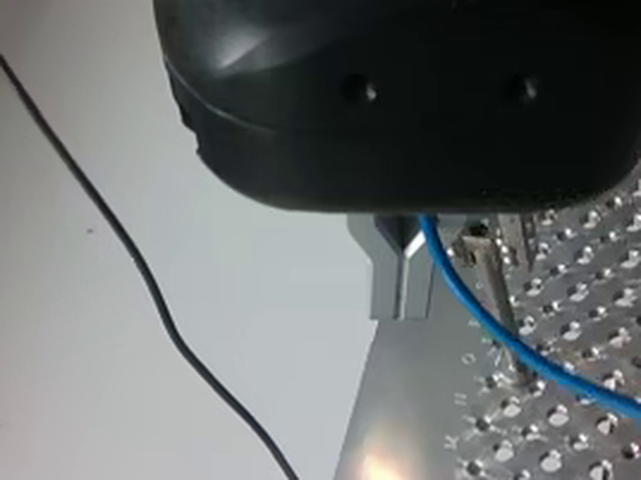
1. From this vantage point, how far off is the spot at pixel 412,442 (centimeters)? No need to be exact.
The camera sees the spot at pixel 412,442 at a depth of 32 centimeters.
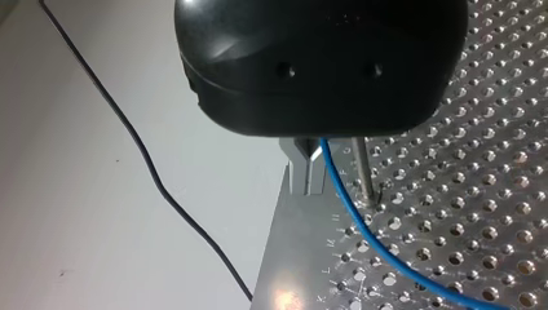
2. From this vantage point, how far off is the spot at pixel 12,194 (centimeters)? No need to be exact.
The camera sees the spot at pixel 12,194 at a depth of 134 centimeters.
